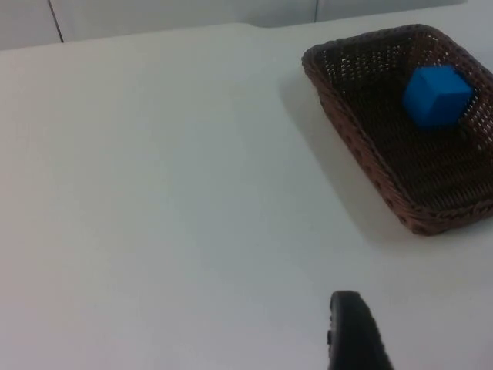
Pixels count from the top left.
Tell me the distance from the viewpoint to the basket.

About 20.7 in.

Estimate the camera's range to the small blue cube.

The small blue cube sits about 20.9 in away.

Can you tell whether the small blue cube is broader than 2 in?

Yep

